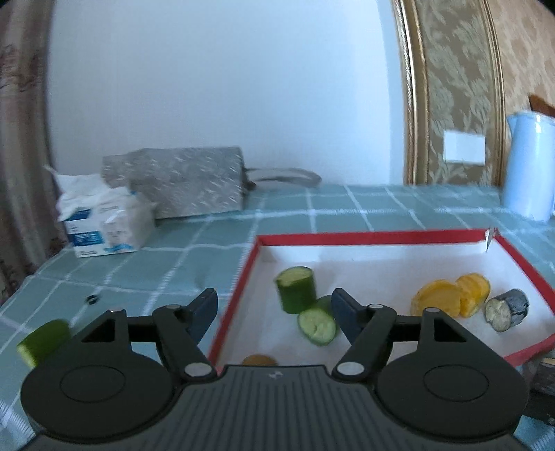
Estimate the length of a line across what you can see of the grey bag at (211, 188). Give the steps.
True size ≈ 11.5 cm
Edges: (210, 147), (212, 212)
Apparent size = √((212 - 210)² + (212 - 147)²) = 65 px
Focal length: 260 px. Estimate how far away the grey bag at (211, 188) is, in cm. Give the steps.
Depth = focal length · true size / apparent size = 260 · 11.5 / 65 = 46.0 cm
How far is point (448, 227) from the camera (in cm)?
35.4
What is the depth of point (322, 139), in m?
0.70
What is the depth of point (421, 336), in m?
0.07
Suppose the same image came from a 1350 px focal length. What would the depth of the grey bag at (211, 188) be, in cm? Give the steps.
Depth = focal length · true size / apparent size = 1350 · 11.5 / 65 = 238.8 cm
